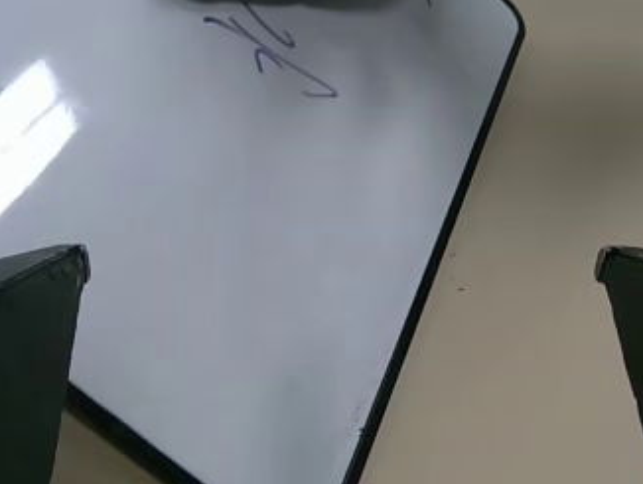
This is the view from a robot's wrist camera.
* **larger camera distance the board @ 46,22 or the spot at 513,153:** The spot at 513,153.
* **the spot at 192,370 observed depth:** 20 cm.
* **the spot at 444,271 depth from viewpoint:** 27 cm.
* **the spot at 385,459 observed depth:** 22 cm.
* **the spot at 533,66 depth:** 35 cm.
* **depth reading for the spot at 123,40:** 22 cm.
